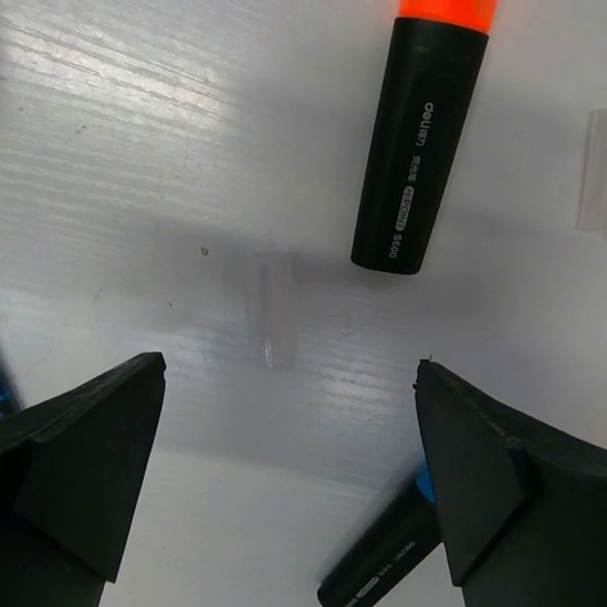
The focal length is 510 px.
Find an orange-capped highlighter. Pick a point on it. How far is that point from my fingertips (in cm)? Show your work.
Where the fingertips would meet: at (286, 369), depth ≈ 14.9 cm
Orange-capped highlighter: at (439, 35), depth ≈ 13.7 cm
Forward = object depth − fingertip depth = 13.7 − 14.9 = -1.2 cm
Right of the fingertips ≈ 4.2 cm
Down from the fingertips ≈ -9.2 cm
Straight-line distance = √(forward² + right² + down²) = √((-1.2)² + 4.2² + (-9.2)²) = 10.2 cm
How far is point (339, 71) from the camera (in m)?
0.152
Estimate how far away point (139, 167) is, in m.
0.158
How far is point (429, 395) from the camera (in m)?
0.130
